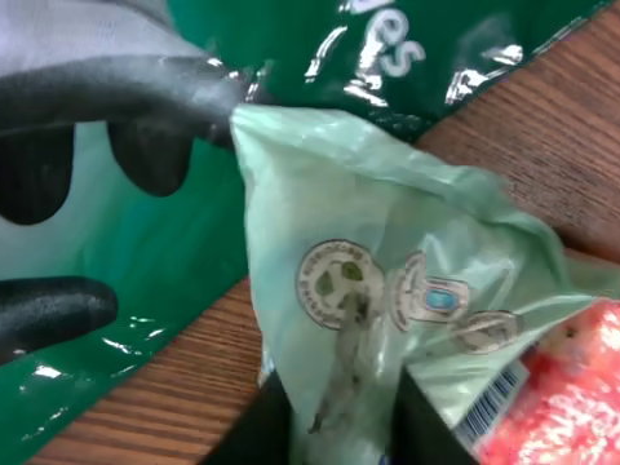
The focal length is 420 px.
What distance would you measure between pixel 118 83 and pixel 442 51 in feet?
0.187

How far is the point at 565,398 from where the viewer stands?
0.094 m

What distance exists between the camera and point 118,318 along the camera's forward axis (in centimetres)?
8.8

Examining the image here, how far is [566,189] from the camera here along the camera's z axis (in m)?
0.106

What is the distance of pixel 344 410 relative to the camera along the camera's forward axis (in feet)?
0.242

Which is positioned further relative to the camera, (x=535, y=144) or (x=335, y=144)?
(x=535, y=144)

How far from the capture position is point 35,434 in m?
0.090

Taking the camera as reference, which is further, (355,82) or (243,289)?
(243,289)

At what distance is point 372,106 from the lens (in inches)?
3.14

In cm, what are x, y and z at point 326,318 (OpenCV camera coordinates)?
(0.3, 1.5, 7.4)

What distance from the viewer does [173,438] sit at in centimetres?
12.3

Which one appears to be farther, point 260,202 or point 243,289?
point 243,289

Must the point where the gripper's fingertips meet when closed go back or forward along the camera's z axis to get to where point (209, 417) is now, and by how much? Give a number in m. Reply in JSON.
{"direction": "forward", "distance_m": 0.026}

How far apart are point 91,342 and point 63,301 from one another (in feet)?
0.035

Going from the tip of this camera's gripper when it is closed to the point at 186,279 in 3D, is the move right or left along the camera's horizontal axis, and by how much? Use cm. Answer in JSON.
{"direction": "left", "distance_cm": 3.2}

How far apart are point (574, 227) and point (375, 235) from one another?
7.1 centimetres

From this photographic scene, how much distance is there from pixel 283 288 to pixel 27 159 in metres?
0.046

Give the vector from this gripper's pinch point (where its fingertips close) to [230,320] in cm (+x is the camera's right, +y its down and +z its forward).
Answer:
(-2.6, -1.3, 1.1)

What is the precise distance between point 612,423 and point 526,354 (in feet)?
0.101

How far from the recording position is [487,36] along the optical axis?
3.06 inches

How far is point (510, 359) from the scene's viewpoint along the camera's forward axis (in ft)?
0.290

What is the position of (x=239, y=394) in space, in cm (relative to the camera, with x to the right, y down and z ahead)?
(-1.9, 4.5, 11.7)

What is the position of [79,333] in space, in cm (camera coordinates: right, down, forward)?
(-4.5, 2.0, 8.5)

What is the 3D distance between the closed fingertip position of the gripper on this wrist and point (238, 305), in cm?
3.0
